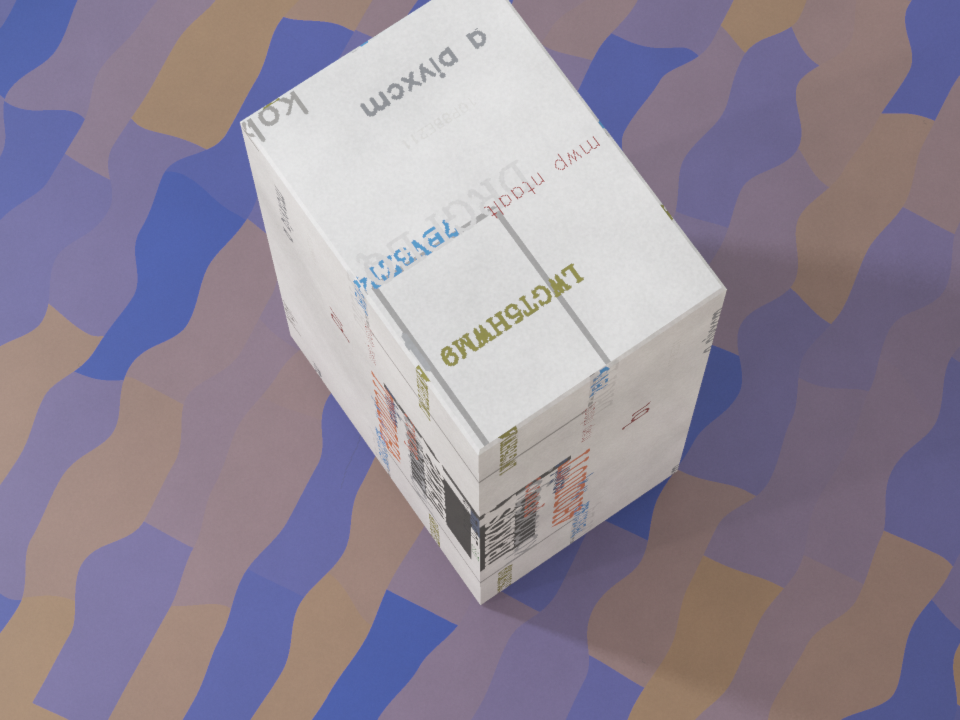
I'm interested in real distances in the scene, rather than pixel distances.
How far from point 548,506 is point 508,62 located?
121mm

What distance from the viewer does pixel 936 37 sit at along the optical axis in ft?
2.468

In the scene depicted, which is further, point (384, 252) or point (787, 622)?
point (787, 622)

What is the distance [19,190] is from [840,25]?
0.232 meters

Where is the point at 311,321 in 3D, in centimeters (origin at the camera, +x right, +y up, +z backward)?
(-4.2, 1.0, -67.0)

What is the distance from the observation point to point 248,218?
2.419ft

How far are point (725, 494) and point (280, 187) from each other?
7.33 inches

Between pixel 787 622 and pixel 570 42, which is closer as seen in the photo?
pixel 787 622

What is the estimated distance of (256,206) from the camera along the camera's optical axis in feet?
2.423

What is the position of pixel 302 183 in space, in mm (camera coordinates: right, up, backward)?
(-38, 38, -573)

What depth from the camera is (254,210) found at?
738 mm

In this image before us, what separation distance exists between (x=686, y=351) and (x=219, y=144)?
0.649 feet

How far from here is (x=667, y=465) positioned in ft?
2.297

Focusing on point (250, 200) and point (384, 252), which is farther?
point (250, 200)

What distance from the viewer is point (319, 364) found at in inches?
27.88

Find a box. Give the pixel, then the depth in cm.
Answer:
(483, 283), 56.7 cm

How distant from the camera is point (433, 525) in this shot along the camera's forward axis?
2.278 ft

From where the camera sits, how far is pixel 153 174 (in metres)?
0.741
